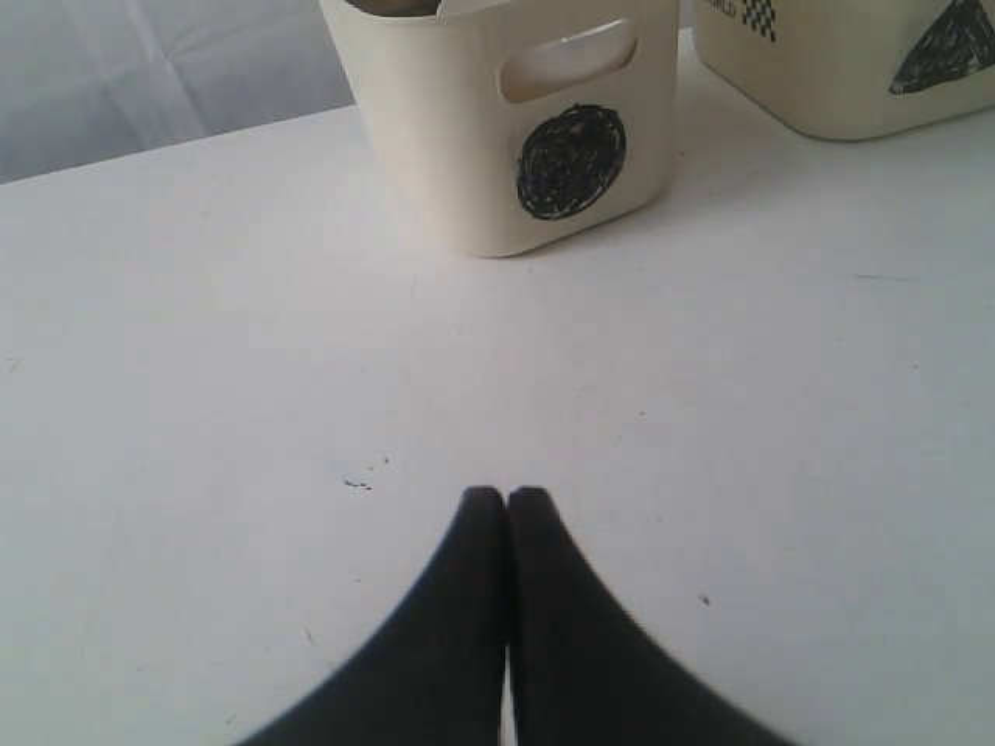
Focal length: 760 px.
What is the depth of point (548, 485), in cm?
32.3
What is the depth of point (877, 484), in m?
0.297
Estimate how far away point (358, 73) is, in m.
0.452
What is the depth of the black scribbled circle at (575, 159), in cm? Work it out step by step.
Real size: about 6.8 cm
Edge pixels: (517, 190), (623, 134)
Size in the image = sqrt((623 - 517)^2 + (190 - 134)^2) = 120 px
Distance = focal length * real size / size in the image = 760 * 6.8 / 120 = 43.1 cm
